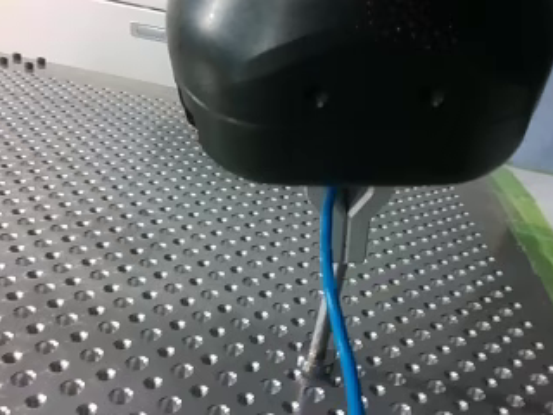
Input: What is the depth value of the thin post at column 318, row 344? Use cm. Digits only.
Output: 24.4
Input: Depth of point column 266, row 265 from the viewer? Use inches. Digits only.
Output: 12.9
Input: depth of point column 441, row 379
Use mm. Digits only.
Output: 256
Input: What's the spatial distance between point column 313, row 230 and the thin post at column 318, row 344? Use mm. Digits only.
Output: 146
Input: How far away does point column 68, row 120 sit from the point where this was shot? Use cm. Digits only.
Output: 49.9
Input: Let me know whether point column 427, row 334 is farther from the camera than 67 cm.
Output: nope
